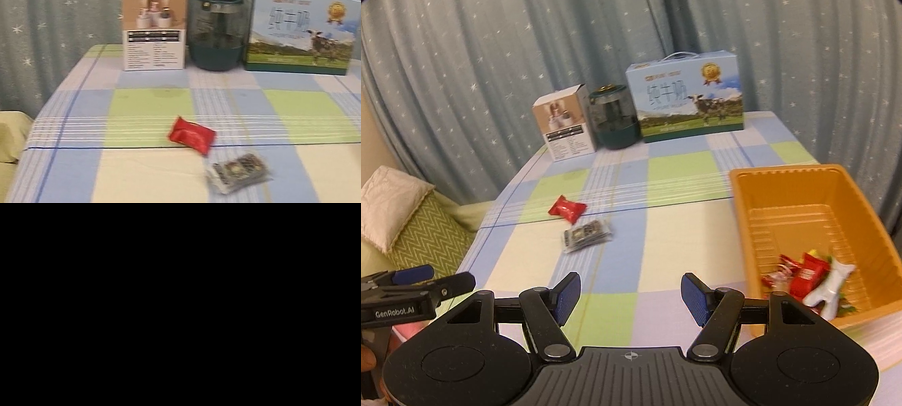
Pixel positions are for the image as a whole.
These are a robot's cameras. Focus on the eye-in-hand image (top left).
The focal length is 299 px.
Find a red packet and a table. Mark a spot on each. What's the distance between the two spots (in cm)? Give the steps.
Red packet: pixel (191, 135), depth ≈ 42.8 cm
Table: pixel (153, 199), depth ≈ 35.8 cm
Gap across the image ≈ 9.2 cm
Depth gap = 42.8 − 35.8 = 7.0 cm
Total distance = √(gap across the image² + depth gap²) = √(9.2² + 7.0²) = 11.6 cm
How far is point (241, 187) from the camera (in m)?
0.386
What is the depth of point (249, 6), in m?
0.607
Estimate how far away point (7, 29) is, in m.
0.693
